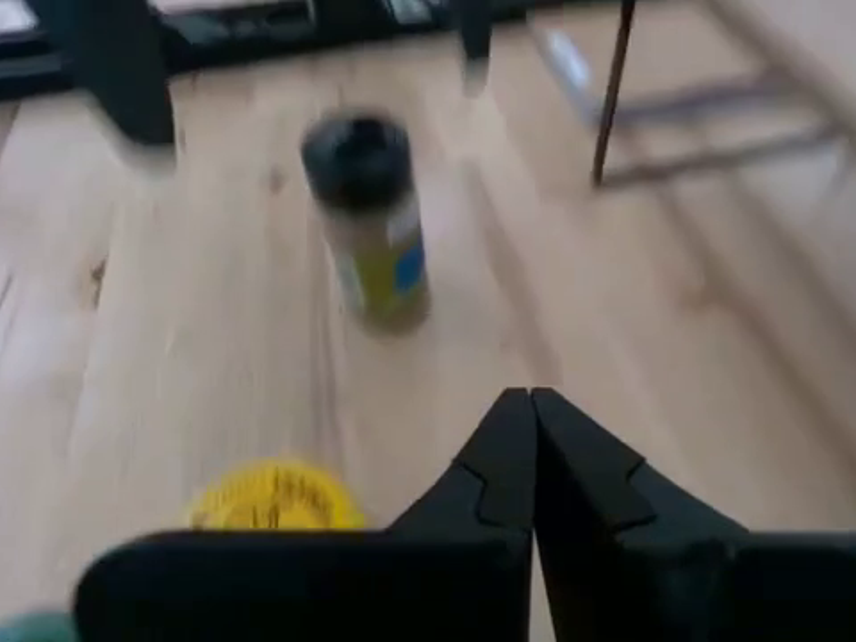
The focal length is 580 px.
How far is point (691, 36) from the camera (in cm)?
47.9
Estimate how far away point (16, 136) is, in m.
0.432
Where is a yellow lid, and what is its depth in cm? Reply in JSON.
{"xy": [277, 496], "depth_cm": 14.5}
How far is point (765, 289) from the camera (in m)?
0.321
